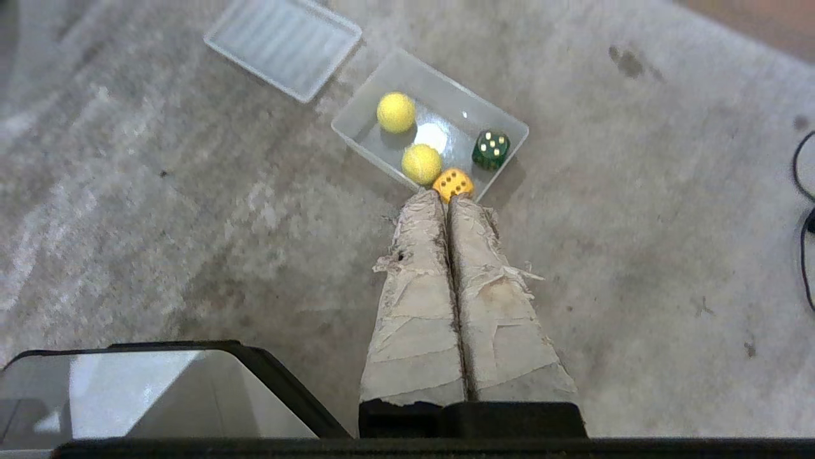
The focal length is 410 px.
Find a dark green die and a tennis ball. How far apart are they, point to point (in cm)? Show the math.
Dark green die: at (491, 148), depth ≈ 63.9 cm
Tennis ball: at (395, 109), depth ≈ 66.7 cm
Difference across the image ≈ 16.6 cm
Depth difference = 66.7 - 63.9 = 2.8 cm
Total distance = √(difference across the image² + depth difference²) = √(16.6² + 2.8²) = 16.8 cm
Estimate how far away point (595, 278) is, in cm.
63.2
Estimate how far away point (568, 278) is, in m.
0.635
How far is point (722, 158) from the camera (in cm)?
66.4
